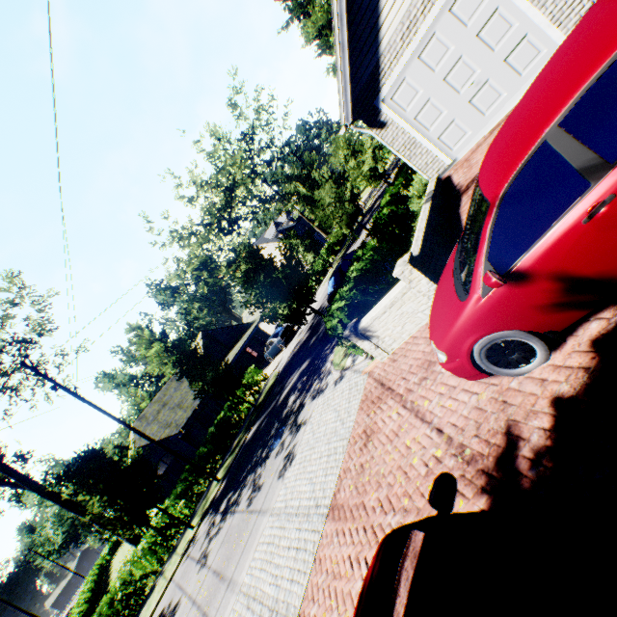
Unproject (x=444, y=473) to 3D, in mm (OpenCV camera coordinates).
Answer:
(953, 1156, 2156)

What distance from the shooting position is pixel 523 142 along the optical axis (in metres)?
2.55

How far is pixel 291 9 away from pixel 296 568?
2881 cm

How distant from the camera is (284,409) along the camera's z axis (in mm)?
14930

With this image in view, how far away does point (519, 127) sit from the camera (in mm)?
2750

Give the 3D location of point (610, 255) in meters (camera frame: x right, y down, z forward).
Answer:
(2.41, -0.42, 2.46)

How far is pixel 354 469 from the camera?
6562 mm

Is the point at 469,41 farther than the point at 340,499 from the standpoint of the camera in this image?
Yes

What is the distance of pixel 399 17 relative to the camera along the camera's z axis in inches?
313

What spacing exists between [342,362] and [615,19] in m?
10.2

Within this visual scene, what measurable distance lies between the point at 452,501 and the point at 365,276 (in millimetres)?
9163

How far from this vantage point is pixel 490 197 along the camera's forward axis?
286 cm

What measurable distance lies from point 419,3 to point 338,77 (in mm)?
2419

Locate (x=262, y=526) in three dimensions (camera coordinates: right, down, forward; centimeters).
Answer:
(-133, 636, 899)

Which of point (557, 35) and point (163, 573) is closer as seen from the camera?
point (557, 35)

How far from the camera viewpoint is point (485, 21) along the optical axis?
24.6 feet

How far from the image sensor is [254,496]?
11.1 meters

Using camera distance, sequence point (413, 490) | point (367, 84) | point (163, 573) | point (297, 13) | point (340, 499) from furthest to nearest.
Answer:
point (297, 13)
point (163, 573)
point (367, 84)
point (340, 499)
point (413, 490)

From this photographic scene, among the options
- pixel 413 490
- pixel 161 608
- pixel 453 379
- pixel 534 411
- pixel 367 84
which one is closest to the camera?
pixel 534 411

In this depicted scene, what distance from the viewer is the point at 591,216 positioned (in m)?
2.35

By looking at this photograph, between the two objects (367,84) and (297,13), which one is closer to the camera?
(367,84)

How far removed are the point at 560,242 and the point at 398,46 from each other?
8713mm

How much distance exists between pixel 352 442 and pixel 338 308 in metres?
4.23
